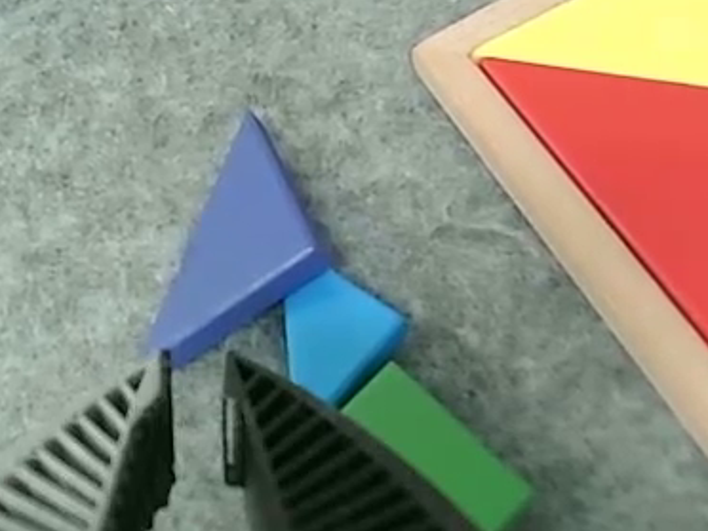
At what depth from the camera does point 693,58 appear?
0.661 ft

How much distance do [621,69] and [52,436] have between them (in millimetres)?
154

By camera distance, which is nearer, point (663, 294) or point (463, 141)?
point (663, 294)

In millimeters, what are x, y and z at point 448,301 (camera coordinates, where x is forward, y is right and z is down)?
(187, 20, 8)

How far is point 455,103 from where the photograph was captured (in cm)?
20.6

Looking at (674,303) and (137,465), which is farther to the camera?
(674,303)

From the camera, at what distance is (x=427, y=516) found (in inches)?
3.90

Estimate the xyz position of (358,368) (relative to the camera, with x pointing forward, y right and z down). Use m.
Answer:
(0.176, 0.001, 0.021)

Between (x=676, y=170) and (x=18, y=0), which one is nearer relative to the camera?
(x=676, y=170)

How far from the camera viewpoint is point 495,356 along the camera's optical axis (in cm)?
18.0

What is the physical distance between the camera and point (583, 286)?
0.601ft

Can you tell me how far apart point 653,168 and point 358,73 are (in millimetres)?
74

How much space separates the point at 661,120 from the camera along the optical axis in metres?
0.20

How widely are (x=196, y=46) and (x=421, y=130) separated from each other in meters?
0.07

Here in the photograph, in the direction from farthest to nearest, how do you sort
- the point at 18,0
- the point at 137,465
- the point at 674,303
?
1. the point at 18,0
2. the point at 674,303
3. the point at 137,465

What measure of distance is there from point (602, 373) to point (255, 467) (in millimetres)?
90

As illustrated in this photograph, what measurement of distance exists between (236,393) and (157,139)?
112 mm

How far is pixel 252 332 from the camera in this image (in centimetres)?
18.9

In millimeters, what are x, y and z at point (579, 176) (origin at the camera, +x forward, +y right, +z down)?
(192, 48, -19)

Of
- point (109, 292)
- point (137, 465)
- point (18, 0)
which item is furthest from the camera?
point (18, 0)

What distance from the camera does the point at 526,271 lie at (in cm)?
18.8

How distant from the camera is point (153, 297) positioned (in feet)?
0.65

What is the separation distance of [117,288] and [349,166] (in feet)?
0.20
